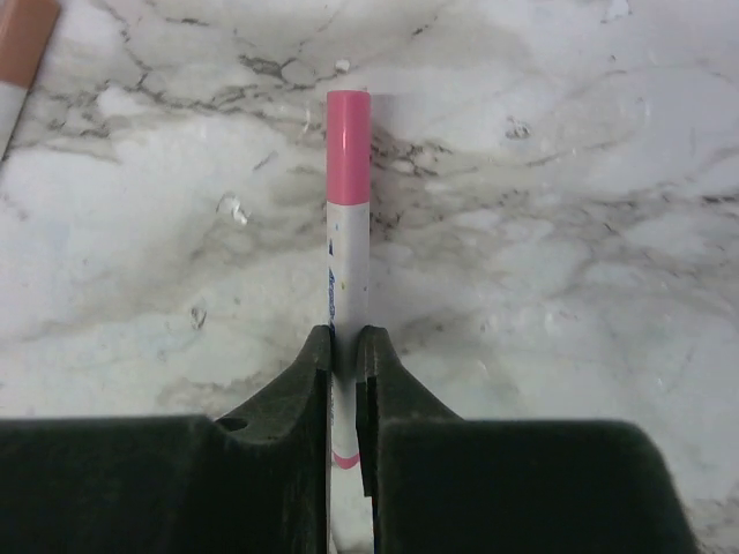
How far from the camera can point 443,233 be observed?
0.152 meters

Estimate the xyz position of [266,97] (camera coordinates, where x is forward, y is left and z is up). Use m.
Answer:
(0.145, 0.034, 0.058)

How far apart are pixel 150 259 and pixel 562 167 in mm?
146

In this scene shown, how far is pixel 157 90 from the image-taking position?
147 mm

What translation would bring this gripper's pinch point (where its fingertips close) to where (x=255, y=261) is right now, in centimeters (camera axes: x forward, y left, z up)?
(1.4, 3.5, 2.5)

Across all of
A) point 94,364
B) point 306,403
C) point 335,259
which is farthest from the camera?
point 94,364

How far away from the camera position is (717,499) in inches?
6.84

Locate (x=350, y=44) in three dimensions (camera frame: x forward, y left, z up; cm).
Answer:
(13.7, 0.6, 7.1)

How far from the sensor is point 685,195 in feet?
0.460

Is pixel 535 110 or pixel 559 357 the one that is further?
pixel 559 357

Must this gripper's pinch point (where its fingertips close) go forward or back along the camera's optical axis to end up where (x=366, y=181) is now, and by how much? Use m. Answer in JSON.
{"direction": "back", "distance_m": 0.022}

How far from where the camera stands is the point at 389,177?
0.148m

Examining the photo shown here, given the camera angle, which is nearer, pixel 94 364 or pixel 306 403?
pixel 306 403

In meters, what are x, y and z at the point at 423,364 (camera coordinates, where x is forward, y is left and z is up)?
(0.169, -0.019, -0.031)

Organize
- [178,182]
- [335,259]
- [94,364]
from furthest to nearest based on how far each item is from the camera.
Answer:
[94,364], [178,182], [335,259]

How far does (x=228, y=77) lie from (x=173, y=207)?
4.8 cm

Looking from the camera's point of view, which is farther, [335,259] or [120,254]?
[120,254]

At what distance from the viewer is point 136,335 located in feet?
0.586

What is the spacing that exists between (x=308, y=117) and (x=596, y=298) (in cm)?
11.3

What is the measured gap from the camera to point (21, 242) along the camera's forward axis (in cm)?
17.1

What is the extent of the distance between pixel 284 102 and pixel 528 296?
103 millimetres

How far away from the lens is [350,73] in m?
0.139

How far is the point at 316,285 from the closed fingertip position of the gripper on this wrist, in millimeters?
25

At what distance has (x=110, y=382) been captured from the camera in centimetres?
18.7

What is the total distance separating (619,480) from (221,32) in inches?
6.10

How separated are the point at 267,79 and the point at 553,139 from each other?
0.299 feet

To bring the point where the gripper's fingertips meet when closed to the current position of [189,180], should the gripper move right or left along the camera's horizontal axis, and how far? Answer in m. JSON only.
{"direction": "left", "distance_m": 0.056}
